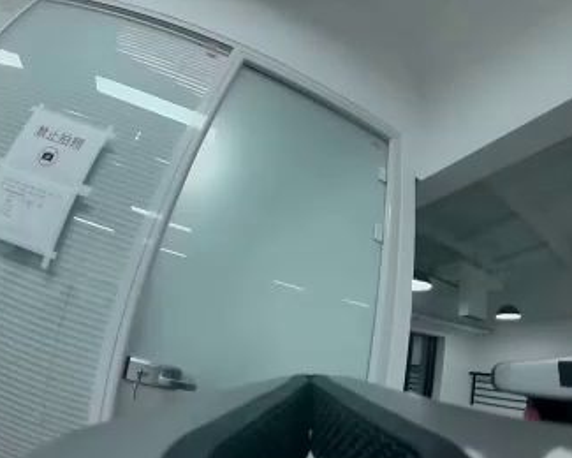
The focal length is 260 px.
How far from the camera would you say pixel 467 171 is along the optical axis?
3.587 feet

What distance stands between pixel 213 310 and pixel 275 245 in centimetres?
29.6

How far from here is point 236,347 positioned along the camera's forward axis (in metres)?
0.76

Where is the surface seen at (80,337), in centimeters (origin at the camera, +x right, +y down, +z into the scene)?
(-55.5, 27.6, 58.7)

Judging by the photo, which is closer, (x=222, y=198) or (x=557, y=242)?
(x=222, y=198)

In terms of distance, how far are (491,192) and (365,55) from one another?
2.41 metres

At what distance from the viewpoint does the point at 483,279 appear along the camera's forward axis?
10.970 ft

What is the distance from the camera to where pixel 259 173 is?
3.169 ft

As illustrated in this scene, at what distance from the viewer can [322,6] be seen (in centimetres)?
146.4

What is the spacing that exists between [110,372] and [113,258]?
310mm

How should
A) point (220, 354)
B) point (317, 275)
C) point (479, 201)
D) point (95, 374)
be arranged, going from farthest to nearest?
point (479, 201), point (317, 275), point (220, 354), point (95, 374)

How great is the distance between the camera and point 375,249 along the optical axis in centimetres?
106.2

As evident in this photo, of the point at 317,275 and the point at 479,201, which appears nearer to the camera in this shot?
the point at 317,275

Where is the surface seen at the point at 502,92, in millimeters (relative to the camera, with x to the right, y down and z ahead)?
(978, -657, 933)

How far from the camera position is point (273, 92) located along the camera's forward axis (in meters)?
1.11

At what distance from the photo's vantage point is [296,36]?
1.24 m

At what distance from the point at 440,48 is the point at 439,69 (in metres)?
0.28

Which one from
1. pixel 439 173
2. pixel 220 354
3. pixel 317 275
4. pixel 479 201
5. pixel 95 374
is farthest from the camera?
pixel 479 201

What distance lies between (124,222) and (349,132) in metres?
1.01

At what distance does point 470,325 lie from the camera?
13.211 feet

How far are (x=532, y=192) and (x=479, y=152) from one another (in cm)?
264.8

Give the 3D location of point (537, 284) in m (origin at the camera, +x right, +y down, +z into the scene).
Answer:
(4.915, 1.019, 3.828)

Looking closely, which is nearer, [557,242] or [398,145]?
[398,145]
